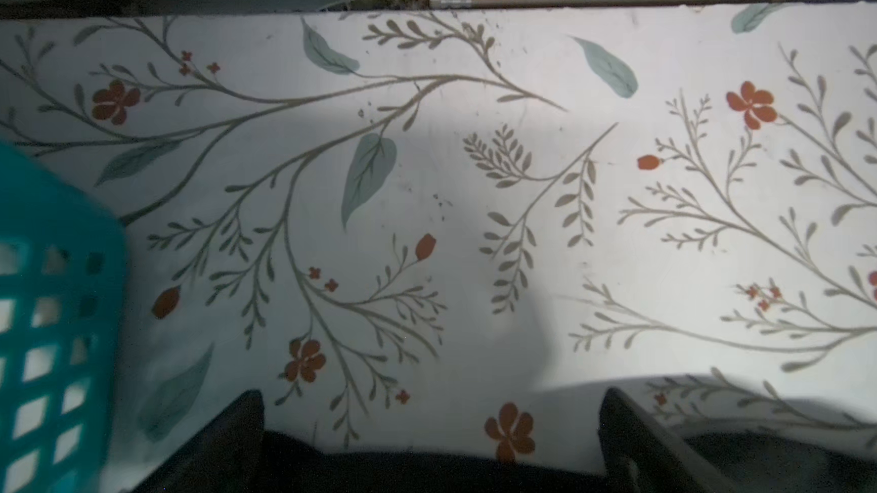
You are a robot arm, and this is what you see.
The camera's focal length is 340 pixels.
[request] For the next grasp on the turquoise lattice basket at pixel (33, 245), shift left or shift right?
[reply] That's left.
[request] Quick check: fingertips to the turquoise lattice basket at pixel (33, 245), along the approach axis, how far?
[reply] 0.010 meters in the pointing direction.
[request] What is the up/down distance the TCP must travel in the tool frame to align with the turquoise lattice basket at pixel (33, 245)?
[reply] Just 0.045 meters up.
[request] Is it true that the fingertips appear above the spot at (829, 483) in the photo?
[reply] Yes.
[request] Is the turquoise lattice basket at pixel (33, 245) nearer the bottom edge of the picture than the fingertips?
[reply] No.
